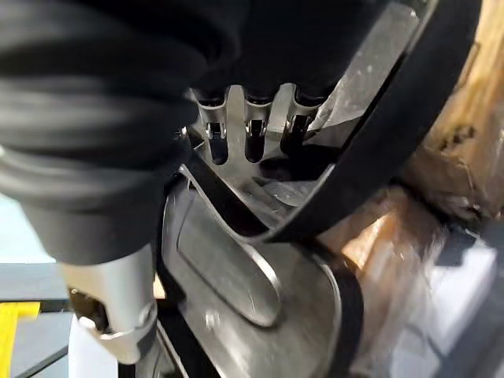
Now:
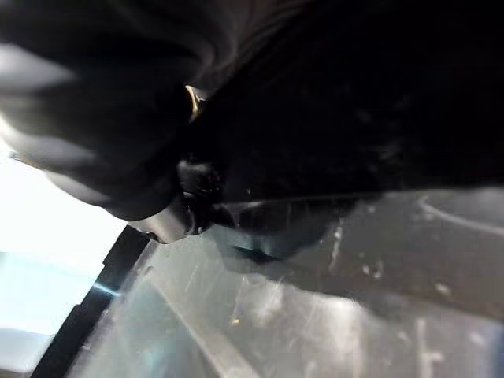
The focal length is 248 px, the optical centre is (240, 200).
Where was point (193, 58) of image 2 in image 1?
on the gripper
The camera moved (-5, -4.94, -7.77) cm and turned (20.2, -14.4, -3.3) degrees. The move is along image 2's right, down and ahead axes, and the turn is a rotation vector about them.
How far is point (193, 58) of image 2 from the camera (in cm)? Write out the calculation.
Same point in image 1: it moves with the camera, so can't triangulate
Depth by eye ≈ 5.5 cm
